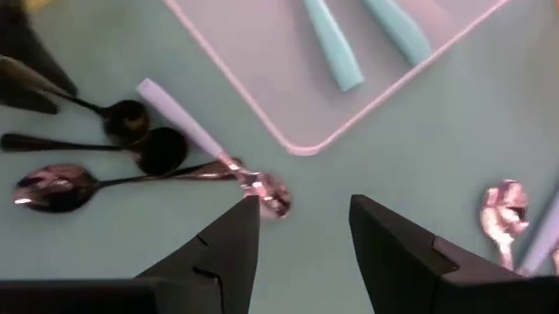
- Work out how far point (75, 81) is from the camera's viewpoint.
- 10.9 inches
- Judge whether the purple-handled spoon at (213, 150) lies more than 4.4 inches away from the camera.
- Yes
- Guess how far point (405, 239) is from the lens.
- 2.9 inches
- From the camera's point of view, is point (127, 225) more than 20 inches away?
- No
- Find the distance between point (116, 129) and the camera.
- 9.9 inches
